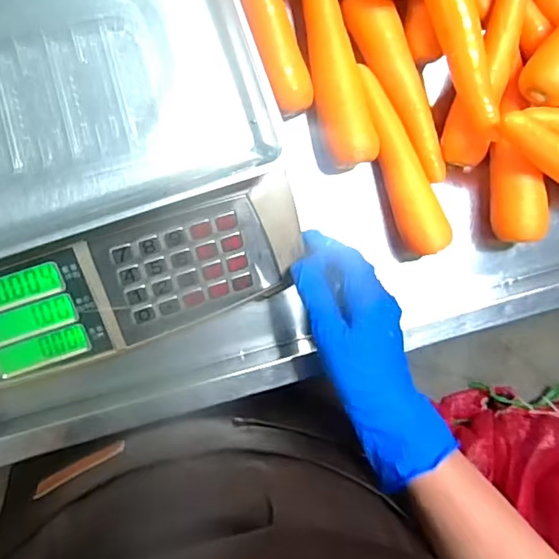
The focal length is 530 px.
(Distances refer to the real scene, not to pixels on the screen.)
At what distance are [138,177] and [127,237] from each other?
52mm

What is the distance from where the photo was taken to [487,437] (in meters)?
1.253

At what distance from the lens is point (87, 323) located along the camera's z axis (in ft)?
1.402

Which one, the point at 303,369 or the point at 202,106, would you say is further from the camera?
the point at 303,369

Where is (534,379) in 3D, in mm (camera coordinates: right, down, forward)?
(636, 232, 1457)

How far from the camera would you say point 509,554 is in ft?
1.197

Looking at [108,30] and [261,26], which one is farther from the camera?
[261,26]

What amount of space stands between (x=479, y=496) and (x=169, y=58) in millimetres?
369

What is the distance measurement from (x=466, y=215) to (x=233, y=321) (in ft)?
0.906

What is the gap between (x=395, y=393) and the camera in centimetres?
39.3

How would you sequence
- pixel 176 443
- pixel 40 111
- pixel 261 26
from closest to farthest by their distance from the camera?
pixel 40 111
pixel 176 443
pixel 261 26

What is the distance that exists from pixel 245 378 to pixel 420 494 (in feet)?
0.502

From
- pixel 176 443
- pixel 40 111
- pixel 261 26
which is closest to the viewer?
pixel 40 111

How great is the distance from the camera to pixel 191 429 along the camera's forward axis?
0.418 m

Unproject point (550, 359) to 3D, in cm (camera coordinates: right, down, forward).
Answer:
(67.3, 17.9, 144.2)

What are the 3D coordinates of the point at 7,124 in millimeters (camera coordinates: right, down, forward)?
(-195, -111, 347)

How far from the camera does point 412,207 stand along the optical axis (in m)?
0.482

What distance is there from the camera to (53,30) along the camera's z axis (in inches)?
13.75

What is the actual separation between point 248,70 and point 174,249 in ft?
0.491

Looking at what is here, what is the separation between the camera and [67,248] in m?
0.386

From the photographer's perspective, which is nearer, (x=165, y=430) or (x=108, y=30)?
(x=108, y=30)

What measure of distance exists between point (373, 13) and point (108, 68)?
10.37 inches

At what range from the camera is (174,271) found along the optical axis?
1.382ft
